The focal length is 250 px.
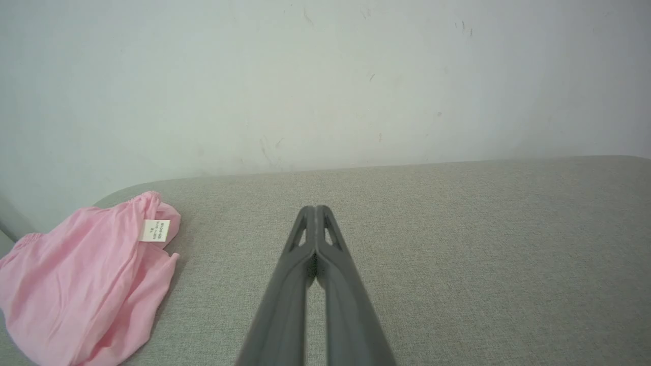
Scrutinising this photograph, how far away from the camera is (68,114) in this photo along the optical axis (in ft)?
1.67

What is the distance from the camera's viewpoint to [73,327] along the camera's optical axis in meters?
0.19

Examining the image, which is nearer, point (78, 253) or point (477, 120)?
point (78, 253)

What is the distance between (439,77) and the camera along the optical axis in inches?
19.39

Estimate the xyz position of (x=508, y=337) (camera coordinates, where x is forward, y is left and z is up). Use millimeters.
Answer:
(194, -148, -116)

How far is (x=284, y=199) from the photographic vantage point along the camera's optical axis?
1.198 feet

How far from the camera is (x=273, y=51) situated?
45.7cm

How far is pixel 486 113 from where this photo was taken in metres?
0.54

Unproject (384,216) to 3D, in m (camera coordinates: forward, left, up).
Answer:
(0.316, -0.076, -0.027)

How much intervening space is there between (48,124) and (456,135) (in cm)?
91.5

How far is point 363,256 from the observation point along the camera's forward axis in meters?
0.27

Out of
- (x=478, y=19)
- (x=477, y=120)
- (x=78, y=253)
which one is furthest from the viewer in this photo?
(x=477, y=120)

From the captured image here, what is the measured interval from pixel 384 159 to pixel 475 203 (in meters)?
0.29

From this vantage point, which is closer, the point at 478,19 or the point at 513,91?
the point at 478,19

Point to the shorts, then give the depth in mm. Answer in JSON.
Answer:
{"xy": [76, 284], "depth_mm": 224}

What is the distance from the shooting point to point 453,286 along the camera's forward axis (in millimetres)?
231

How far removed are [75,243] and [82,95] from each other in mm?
429

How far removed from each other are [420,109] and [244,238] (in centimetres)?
44.6
